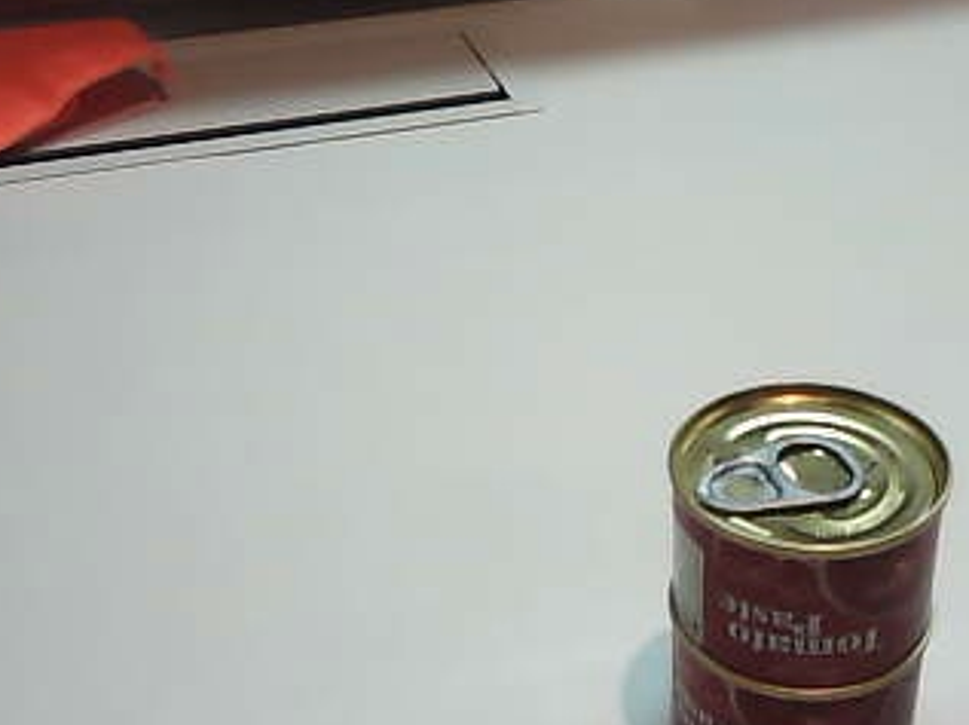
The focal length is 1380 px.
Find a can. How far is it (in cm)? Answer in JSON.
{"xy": [808, 484], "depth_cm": 26.0}
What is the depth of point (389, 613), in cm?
34.3
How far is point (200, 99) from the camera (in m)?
0.632
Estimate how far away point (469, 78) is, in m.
0.648
